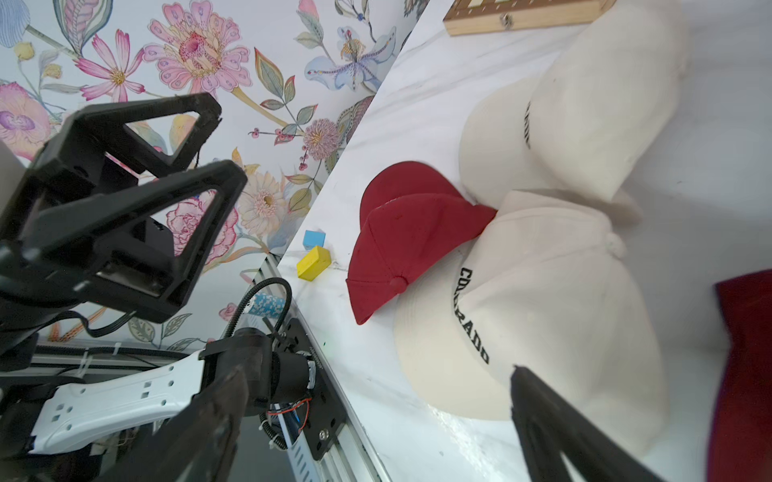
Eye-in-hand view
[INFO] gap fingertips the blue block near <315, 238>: 449 millimetres
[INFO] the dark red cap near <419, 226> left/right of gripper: right
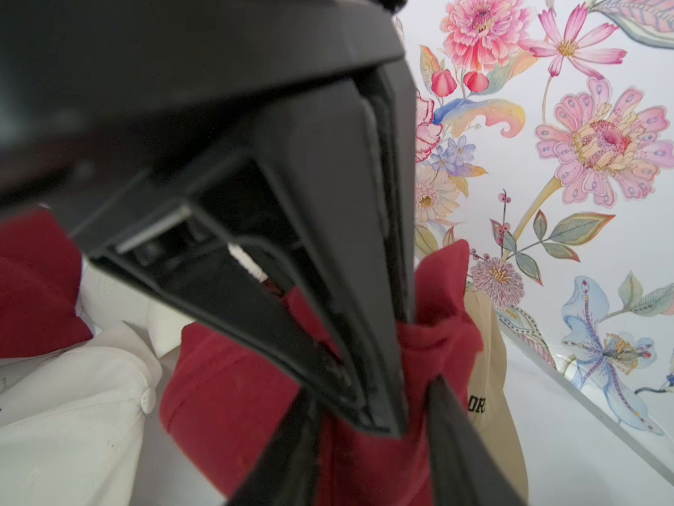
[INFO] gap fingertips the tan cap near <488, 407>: 325 millimetres
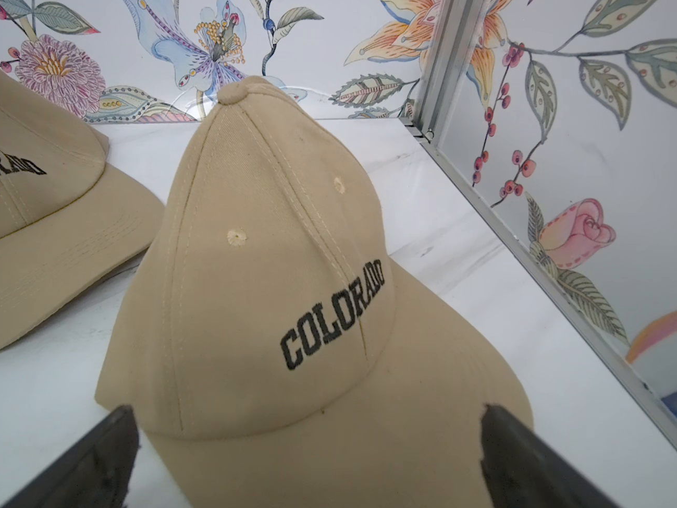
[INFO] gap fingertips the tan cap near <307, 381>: 68 millimetres
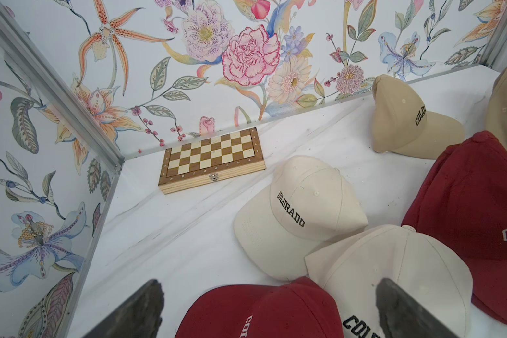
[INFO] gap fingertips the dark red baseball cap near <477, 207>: 338 millimetres
